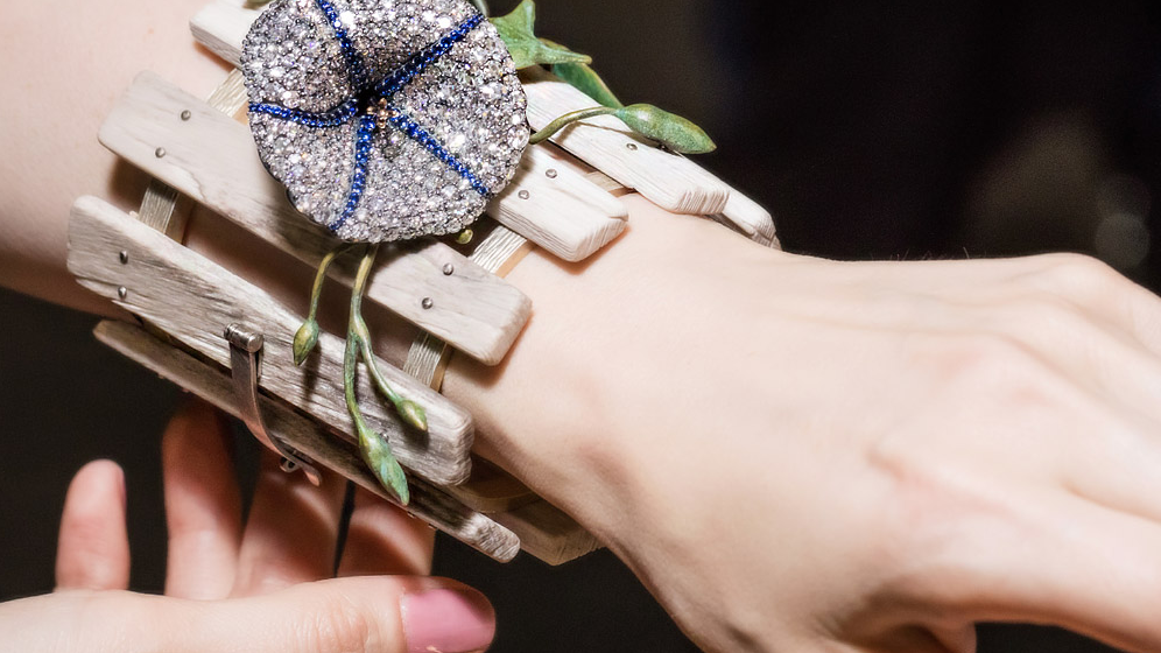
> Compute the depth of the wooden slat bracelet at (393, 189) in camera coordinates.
About 211mm from the camera.
